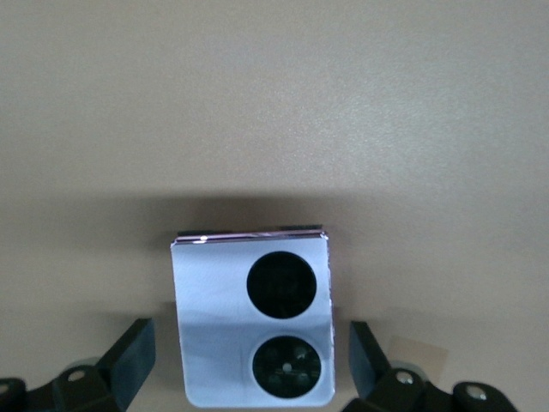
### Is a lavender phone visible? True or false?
true

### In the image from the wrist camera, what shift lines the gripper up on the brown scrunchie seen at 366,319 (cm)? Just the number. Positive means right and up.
not in view

